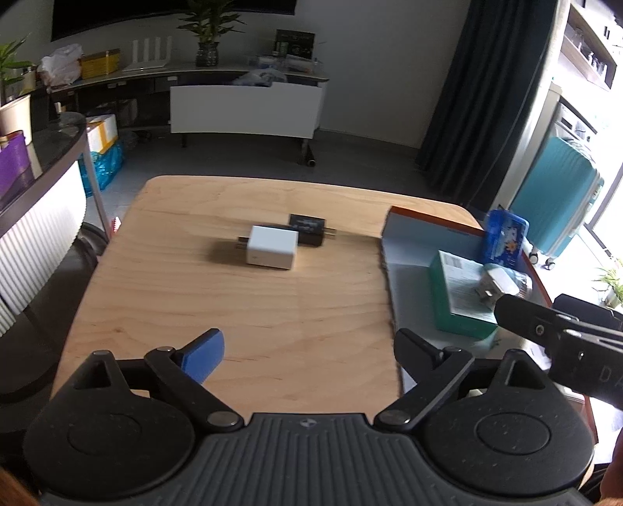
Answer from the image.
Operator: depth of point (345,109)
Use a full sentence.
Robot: The camera's distance to point (345,109) comes out to 142.1cm.
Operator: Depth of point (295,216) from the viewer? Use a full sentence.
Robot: From the look of it, point (295,216) is 34.2cm from the camera.
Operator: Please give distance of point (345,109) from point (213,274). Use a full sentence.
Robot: The direct distance between point (345,109) and point (213,274) works out to 146.0cm.
